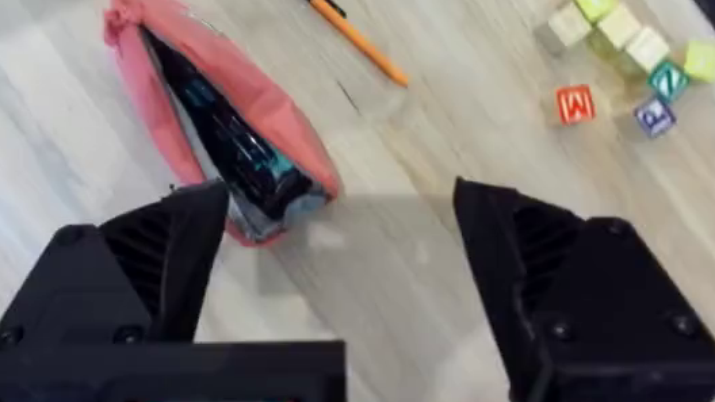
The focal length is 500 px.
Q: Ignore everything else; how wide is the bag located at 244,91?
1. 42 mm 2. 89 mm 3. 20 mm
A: 2
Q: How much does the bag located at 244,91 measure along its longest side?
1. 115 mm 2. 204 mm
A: 2
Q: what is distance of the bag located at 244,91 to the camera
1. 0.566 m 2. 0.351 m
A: 2
